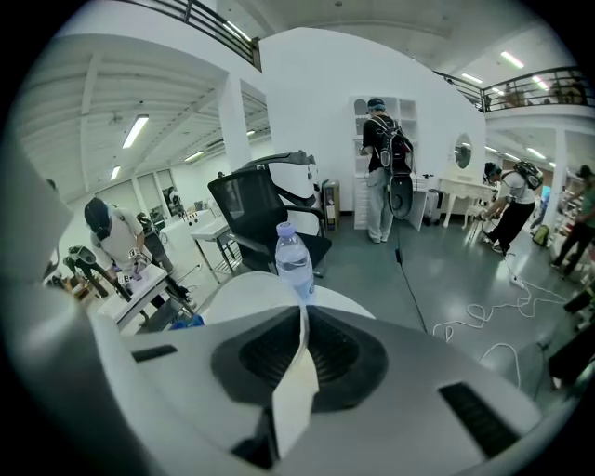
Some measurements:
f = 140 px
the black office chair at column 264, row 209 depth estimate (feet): 3.2
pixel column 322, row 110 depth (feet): 5.6
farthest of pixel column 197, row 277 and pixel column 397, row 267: pixel column 197, row 277
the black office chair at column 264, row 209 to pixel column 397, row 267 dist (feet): 4.4
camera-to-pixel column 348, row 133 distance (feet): 5.9
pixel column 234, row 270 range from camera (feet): 5.1
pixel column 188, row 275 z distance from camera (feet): 5.8
